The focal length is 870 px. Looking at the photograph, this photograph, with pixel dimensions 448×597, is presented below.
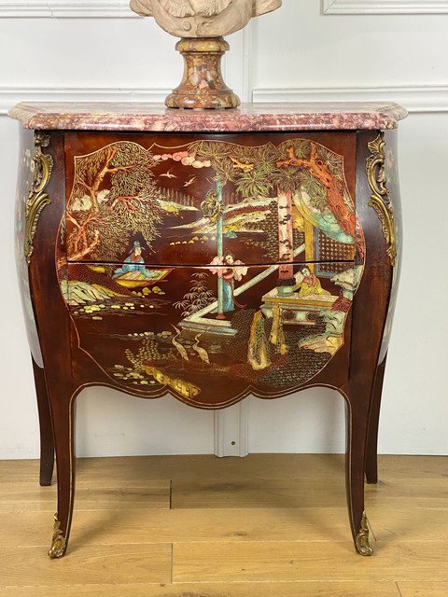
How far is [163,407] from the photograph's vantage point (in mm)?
2137

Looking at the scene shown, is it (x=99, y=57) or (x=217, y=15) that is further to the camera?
(x=99, y=57)

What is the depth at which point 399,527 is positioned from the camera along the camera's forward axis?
1.83m

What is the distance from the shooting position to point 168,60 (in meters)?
1.98

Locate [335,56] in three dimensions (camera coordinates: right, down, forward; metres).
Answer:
(0.25, -0.55, 1.98)

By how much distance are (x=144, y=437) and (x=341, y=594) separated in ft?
2.40

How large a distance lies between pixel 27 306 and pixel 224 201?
1.59 ft

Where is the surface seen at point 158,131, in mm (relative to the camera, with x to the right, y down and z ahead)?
(-110, -280, 1453)

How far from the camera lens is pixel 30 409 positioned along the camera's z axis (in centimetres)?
213

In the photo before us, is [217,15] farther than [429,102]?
No

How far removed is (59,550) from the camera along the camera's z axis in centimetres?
170

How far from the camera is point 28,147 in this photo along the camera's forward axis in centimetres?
159

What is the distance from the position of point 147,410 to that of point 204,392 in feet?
1.77

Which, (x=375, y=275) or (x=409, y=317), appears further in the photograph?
(x=409, y=317)

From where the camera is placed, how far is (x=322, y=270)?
60.7 inches

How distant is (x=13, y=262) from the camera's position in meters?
2.05

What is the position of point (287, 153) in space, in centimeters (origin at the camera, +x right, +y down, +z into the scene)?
(11, -25, 150)

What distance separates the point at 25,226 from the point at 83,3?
2.16ft

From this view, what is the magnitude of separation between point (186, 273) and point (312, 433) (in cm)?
81

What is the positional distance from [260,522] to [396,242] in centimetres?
67

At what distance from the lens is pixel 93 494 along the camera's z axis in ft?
6.43
